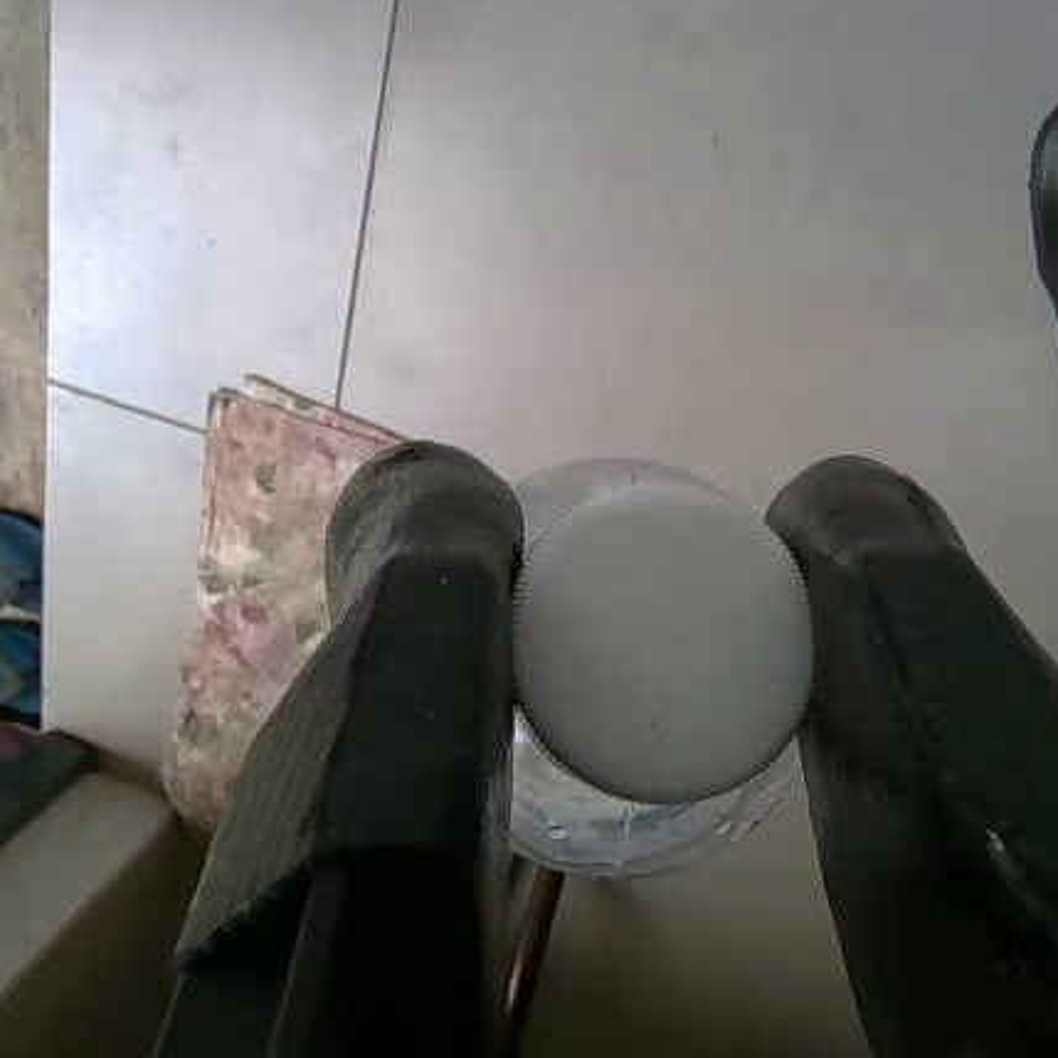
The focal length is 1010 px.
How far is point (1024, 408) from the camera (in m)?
0.59
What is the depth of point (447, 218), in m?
0.63
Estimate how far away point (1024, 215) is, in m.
0.55
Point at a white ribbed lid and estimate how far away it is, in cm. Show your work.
Position in the image: (662, 649)
Opposite edges: (663, 482), (663, 802)
Apparent span = 802 - 482 = 320 px
Physical span ≈ 2.6 cm
Depth = focal length × physical span / apparent span = 1010 × 2.6 / 320 = 8.2 cm
